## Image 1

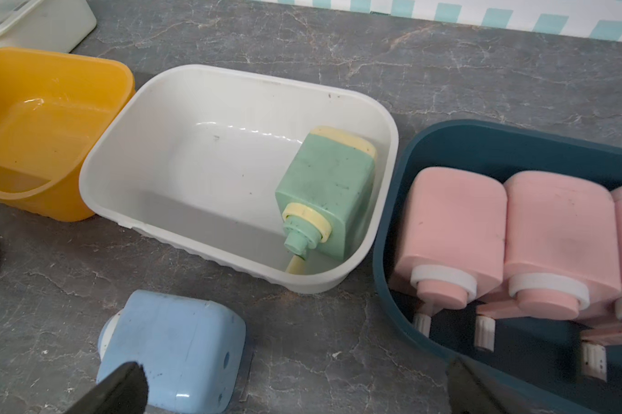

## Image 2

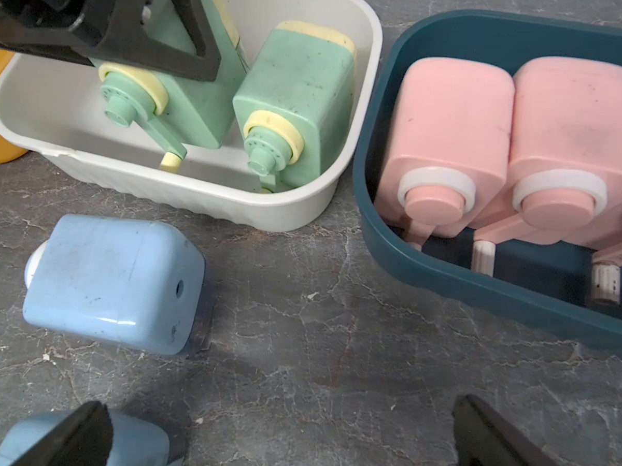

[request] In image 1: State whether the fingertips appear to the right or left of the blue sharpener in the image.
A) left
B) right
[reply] B
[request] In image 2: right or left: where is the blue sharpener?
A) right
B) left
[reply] B
